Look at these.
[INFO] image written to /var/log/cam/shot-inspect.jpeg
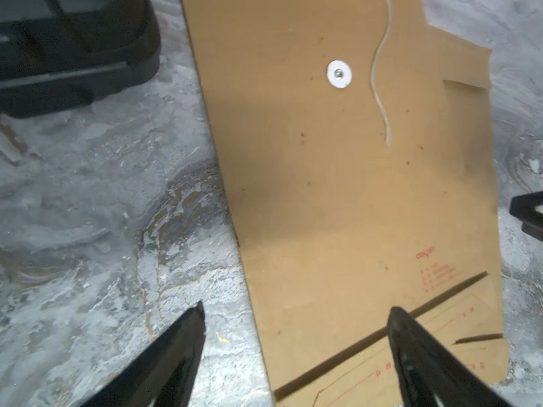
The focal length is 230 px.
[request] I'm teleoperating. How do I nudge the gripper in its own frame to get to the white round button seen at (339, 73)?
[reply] Right: 4.0cm, up: 8.5cm, forward: 17.6cm
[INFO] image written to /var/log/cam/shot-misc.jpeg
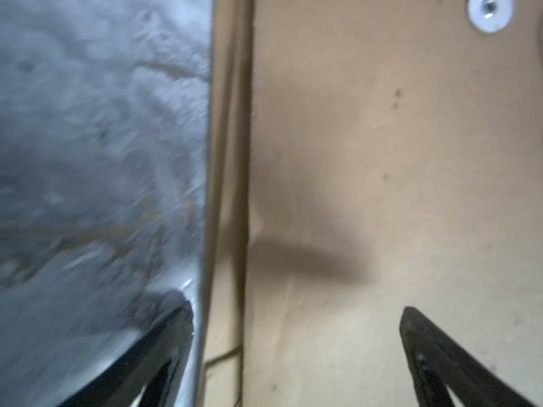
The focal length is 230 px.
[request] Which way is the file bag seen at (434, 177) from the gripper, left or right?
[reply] Right
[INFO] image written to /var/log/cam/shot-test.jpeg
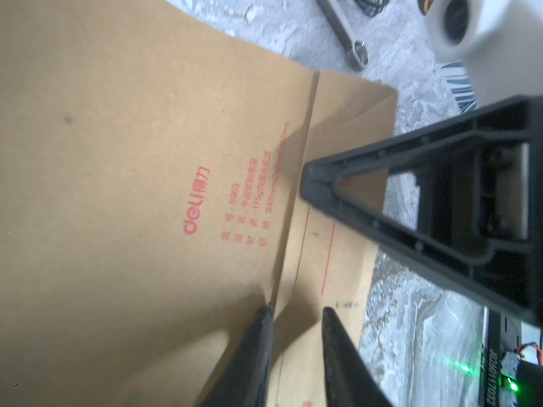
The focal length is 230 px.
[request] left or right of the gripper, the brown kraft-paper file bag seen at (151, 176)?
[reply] Left
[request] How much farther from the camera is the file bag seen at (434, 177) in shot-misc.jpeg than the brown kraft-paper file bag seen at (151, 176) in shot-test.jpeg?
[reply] 4.3cm
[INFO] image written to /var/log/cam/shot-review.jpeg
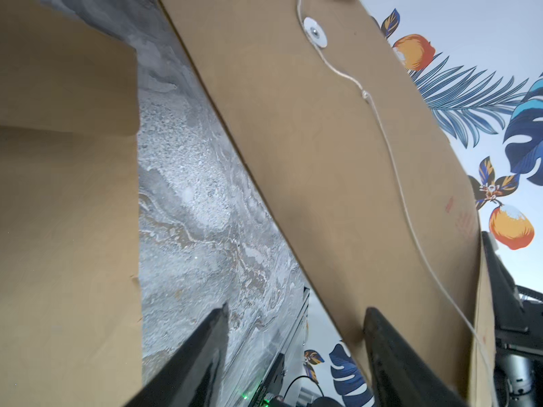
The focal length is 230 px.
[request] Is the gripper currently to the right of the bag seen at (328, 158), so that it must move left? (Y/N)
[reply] N
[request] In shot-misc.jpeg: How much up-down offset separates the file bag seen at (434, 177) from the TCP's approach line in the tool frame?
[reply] Up: 4.0cm
